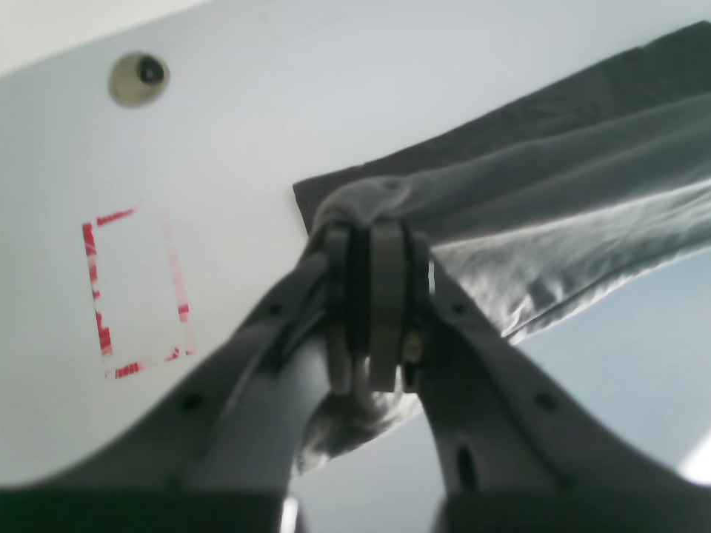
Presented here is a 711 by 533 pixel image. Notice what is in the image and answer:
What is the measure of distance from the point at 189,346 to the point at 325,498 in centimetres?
17.4

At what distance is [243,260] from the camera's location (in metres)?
0.384

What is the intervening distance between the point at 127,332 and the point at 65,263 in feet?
0.358

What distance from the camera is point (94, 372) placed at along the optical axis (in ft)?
1.218

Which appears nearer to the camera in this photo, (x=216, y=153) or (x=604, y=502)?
(x=604, y=502)

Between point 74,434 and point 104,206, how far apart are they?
0.221m

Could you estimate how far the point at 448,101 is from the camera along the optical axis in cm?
40.3

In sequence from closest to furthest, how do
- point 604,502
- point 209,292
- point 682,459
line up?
point 604,502
point 682,459
point 209,292

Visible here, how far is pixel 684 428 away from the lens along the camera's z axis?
11.05 inches

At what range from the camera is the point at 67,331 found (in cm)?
39.0

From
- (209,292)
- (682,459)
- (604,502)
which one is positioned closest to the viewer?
(604,502)

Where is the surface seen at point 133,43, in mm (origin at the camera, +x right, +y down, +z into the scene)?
(-274, -277, 510)

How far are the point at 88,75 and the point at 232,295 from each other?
358 millimetres

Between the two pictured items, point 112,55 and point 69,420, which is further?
point 112,55

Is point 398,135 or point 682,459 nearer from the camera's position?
point 682,459

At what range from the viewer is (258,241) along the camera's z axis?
1.271 feet

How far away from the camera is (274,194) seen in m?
0.401

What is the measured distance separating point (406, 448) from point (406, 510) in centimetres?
4.3

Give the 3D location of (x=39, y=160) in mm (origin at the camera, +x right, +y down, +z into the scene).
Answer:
(-355, -120, 466)

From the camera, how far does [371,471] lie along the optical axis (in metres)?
0.306

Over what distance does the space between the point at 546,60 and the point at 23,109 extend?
0.601m

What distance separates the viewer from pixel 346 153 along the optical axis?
40.3cm

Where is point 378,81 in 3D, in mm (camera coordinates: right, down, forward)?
(25, -196, 426)
